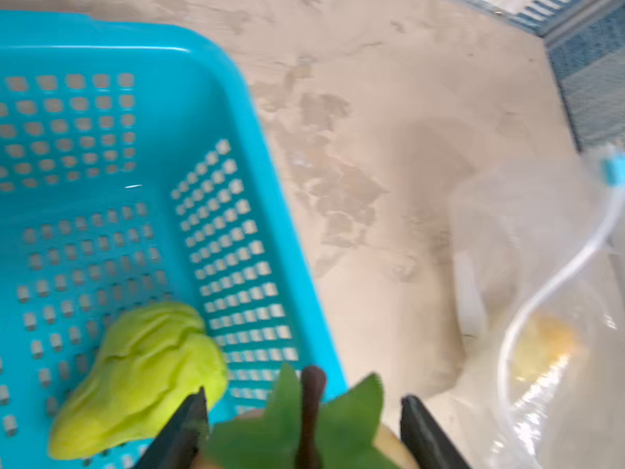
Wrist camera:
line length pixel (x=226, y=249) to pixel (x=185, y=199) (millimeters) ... 48
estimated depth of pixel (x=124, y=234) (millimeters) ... 227
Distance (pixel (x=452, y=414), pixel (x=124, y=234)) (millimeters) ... 317
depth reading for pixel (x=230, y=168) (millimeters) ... 185
